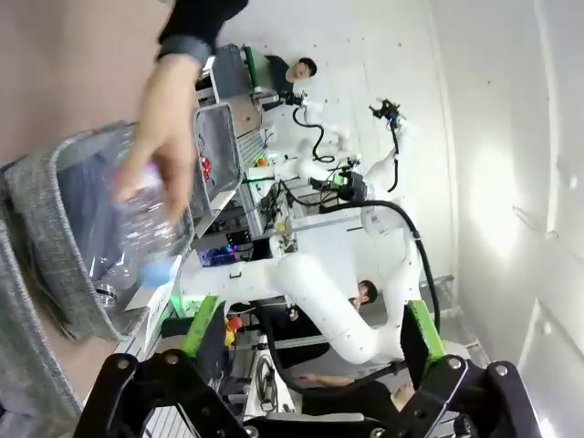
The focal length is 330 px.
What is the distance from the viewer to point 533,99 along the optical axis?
5.577 ft

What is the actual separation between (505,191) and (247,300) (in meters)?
2.533

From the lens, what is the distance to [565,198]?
1.601 metres

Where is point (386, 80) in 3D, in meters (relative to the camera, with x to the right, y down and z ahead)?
(1.032, -1.564, 3.296)

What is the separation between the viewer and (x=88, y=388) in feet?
1.065

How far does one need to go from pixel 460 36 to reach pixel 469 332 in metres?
3.167

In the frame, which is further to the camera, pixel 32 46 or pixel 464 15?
pixel 464 15

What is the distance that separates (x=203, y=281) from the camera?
0.876 meters

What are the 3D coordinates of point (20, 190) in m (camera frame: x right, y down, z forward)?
(-0.252, -0.031, 0.232)

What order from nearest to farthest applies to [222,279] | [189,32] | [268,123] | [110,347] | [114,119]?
[189,32], [110,347], [114,119], [222,279], [268,123]

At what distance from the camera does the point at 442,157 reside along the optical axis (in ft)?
11.696

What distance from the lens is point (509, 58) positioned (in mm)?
1832

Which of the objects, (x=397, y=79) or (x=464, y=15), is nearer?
(x=464, y=15)

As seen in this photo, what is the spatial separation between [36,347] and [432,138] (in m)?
3.920

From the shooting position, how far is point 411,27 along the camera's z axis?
3042 mm

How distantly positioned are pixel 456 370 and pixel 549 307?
2.658 m

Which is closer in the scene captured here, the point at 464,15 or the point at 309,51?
the point at 464,15

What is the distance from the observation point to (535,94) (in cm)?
166.2

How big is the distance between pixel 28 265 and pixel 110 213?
0.196 metres

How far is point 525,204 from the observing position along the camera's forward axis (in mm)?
2136

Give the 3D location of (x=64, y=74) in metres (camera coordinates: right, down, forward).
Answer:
(-0.324, -0.213, 0.358)

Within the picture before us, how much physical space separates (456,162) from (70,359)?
12.837 ft

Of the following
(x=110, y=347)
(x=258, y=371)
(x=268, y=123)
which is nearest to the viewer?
(x=110, y=347)
